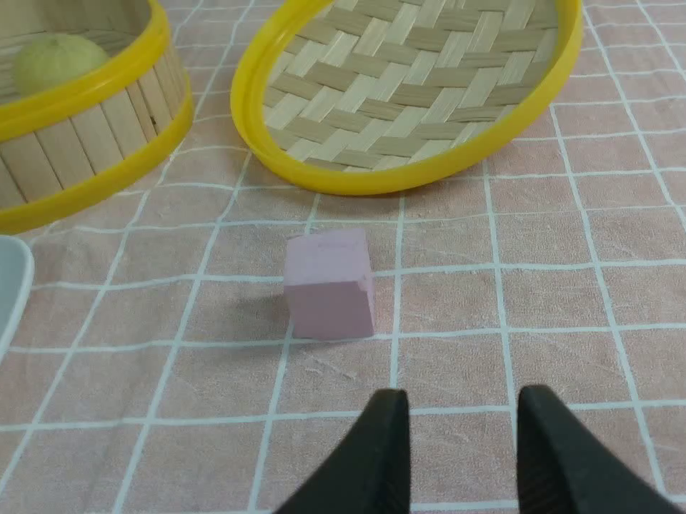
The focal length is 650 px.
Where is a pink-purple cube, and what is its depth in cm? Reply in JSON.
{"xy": [330, 283], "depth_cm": 26.1}
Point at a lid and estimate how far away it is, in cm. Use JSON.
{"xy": [406, 86], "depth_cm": 41.2}
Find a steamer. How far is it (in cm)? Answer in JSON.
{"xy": [71, 158], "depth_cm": 35.1}
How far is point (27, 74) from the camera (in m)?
0.37
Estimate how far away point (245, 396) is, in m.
0.26
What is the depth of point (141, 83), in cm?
37.3
